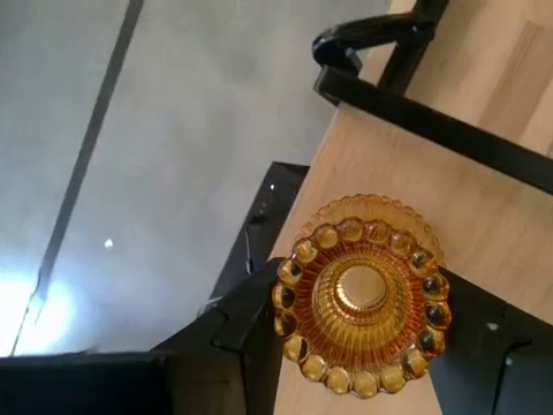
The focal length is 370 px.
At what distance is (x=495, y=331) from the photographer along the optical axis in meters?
0.06

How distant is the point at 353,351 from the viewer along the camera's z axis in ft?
0.26

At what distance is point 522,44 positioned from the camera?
0.26 metres

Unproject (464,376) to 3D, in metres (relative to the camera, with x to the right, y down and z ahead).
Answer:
(0.037, 0.033, 0.069)

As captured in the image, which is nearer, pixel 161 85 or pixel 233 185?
pixel 233 185

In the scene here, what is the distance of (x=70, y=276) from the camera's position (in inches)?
68.62

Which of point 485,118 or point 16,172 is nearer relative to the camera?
point 485,118

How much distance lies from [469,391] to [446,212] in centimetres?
10.3

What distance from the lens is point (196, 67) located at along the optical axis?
1399mm

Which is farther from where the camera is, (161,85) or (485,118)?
(161,85)

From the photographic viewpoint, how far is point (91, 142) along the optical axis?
1.65 m

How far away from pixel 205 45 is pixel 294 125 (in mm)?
455

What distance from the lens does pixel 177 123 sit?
1.45 metres

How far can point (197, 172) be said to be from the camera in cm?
142.3

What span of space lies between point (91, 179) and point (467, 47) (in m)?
1.66

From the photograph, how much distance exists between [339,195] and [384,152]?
29mm

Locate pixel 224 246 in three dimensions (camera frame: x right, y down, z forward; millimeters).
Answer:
(-186, 141, 1395)
